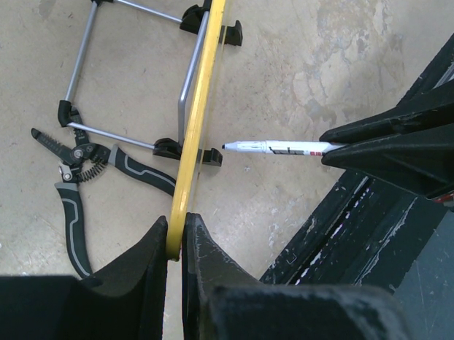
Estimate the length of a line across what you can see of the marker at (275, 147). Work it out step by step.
Physical span ≈ 8.0 cm
Endpoints: (222, 147), (336, 149)
Span in the image = √((336 − 222)² + (149 − 147)²) = 114 px
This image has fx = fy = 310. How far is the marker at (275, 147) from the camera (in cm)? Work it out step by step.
Depth = focal length × physical span ÷ span in the image = 310 × 8.0 ÷ 114 = 21.8 cm
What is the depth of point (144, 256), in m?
0.092
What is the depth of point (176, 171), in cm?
34.0
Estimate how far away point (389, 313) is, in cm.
3.2
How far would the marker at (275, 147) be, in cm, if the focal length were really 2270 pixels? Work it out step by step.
Depth = focal length × physical span ÷ span in the image = 2270 × 8.0 ÷ 114 = 159.3 cm
